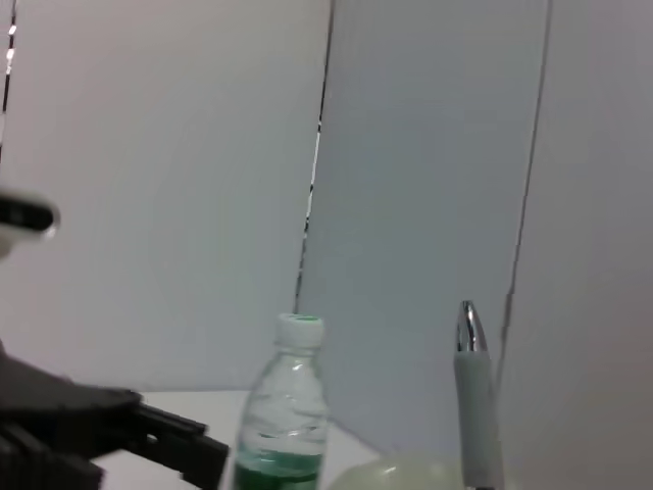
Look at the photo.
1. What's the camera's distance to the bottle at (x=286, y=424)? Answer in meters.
0.388 meters
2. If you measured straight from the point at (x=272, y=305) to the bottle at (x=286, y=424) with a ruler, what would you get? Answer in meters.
0.495 meters
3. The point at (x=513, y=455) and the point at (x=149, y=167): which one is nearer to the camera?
the point at (x=513, y=455)
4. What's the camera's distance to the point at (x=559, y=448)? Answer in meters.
0.508 meters
